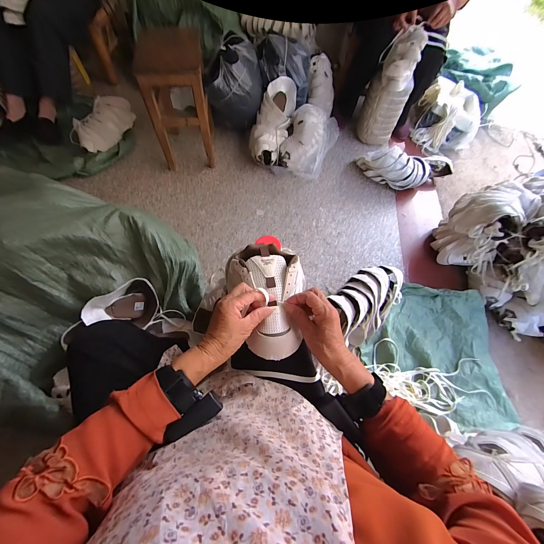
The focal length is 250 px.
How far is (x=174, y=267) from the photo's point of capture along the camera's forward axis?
789 mm

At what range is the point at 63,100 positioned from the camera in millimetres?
1198

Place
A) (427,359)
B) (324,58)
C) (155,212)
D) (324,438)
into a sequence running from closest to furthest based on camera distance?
(324,438) < (427,359) < (155,212) < (324,58)

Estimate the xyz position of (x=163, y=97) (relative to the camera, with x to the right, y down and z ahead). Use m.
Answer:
(-0.482, -0.775, 1.094)

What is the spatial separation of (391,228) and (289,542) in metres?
1.14

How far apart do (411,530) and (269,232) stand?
94.2cm

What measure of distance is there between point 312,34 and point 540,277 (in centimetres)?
167.9

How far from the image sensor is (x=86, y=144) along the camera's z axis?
1054 millimetres

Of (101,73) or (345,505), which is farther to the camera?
(101,73)

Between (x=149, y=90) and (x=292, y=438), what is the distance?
1.12 m

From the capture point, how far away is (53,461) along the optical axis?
23.1cm

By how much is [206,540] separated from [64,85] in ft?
5.77

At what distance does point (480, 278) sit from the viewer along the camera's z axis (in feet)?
3.14

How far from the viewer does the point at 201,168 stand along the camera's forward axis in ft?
3.89

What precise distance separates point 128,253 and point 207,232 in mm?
326

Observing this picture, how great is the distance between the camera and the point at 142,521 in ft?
0.58

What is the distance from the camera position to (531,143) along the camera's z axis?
1675 mm

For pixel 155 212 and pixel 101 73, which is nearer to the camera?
pixel 155 212

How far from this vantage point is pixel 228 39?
1091mm

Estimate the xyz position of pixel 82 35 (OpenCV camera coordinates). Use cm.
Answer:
(-93.7, -117.2, 122.0)

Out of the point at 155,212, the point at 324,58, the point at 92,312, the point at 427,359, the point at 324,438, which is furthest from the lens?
the point at 324,58

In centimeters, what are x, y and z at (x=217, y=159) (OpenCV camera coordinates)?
(-27.0, -55.6, 121.7)

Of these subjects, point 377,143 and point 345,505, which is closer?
point 345,505
